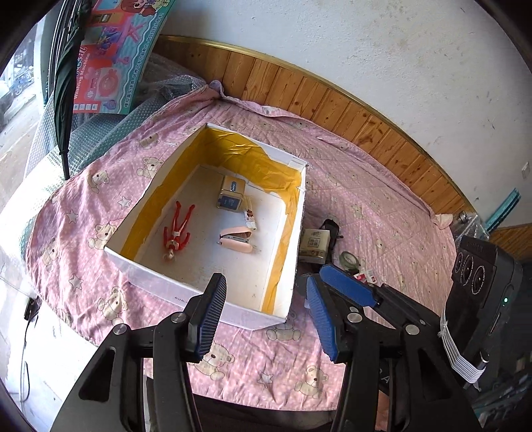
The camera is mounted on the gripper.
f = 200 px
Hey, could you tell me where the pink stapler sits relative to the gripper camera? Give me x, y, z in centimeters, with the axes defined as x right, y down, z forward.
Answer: [-5.4, 2.5, 36.0]
